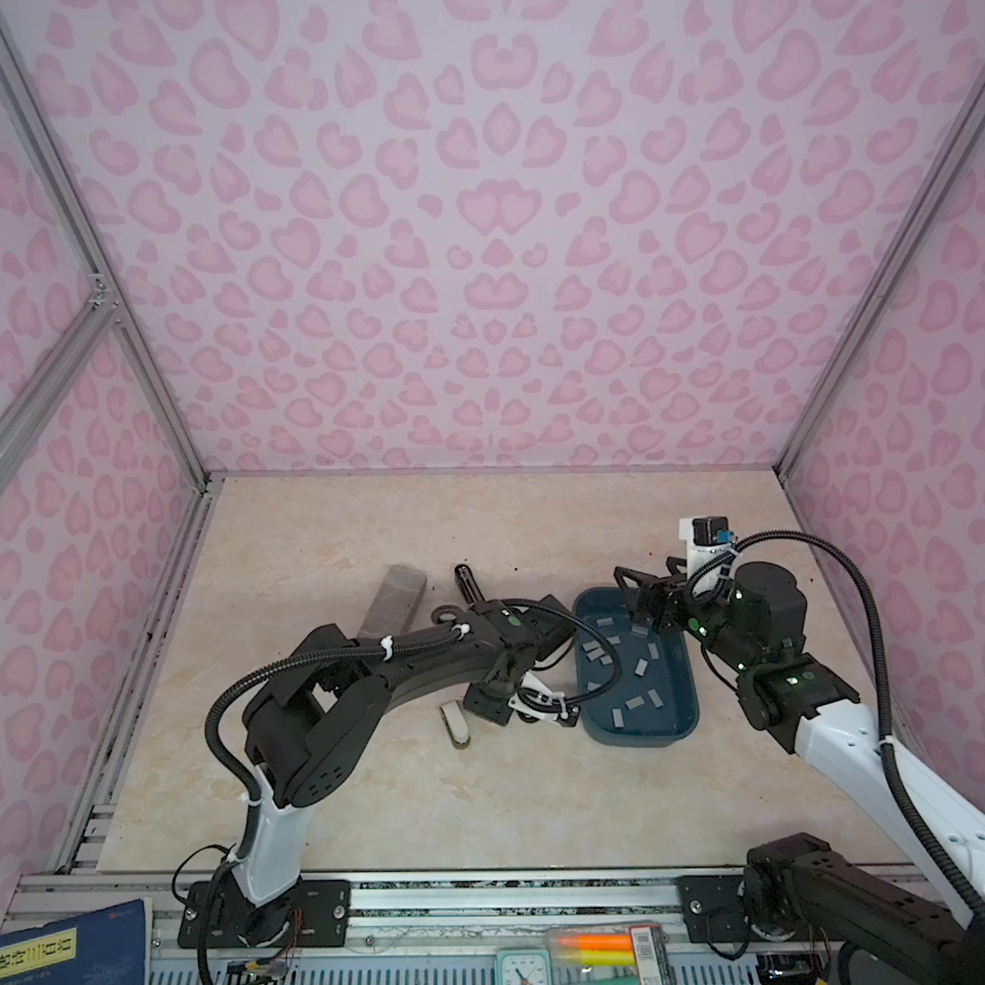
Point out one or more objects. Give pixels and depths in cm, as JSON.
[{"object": "teal plastic tray", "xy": [651, 699], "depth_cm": 92.2}]
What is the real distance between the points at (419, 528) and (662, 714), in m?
0.521
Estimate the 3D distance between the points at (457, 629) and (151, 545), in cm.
76.2
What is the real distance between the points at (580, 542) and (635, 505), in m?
0.153
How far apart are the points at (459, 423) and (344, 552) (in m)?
0.332
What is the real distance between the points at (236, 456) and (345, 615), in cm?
44.1
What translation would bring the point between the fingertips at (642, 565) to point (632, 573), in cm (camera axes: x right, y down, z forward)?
-3.0, 0.6, -6.0
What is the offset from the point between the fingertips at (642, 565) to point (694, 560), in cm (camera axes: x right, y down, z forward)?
3.0, -1.2, -10.2
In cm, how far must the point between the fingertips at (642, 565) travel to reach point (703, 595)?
11.5
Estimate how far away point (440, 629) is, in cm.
60.9
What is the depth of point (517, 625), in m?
0.676
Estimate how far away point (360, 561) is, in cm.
109.9
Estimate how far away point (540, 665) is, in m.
0.969
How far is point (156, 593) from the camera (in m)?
1.113
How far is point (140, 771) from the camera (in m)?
0.869
